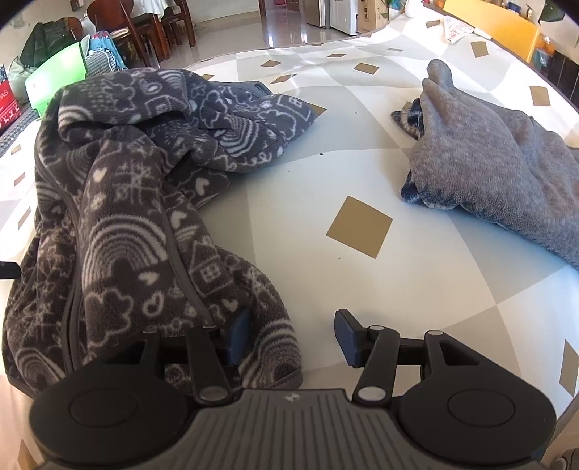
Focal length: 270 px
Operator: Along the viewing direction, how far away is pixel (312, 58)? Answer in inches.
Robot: I'd estimate 22.2 in.
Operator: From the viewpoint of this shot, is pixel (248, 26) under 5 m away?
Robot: yes
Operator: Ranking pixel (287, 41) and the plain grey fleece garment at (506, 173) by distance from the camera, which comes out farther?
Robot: Pixel (287, 41) lies farther out.
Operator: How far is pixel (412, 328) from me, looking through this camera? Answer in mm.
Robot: It's 159 mm away.
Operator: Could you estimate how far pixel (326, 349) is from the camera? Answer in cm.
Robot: I'd estimate 15.8 cm.
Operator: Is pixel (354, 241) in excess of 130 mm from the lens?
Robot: yes
